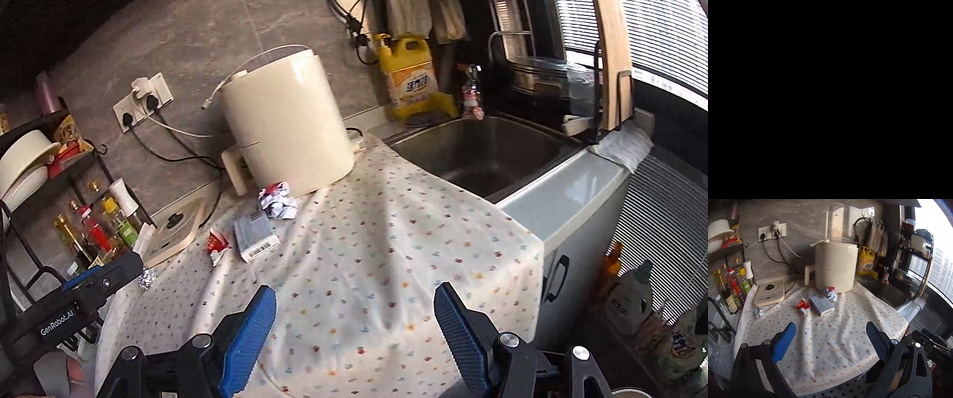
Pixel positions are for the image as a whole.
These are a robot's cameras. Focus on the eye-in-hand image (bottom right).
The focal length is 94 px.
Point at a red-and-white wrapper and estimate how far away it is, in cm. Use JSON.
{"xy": [802, 305], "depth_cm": 37.2}
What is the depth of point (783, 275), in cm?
55.4
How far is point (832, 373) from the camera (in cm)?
18.4
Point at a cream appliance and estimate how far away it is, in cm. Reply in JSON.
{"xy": [836, 266], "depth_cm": 39.9}
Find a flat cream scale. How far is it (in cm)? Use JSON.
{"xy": [769, 293], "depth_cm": 41.5}
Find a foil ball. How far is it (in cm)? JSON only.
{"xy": [759, 312], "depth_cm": 29.6}
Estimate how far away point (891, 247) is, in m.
0.62
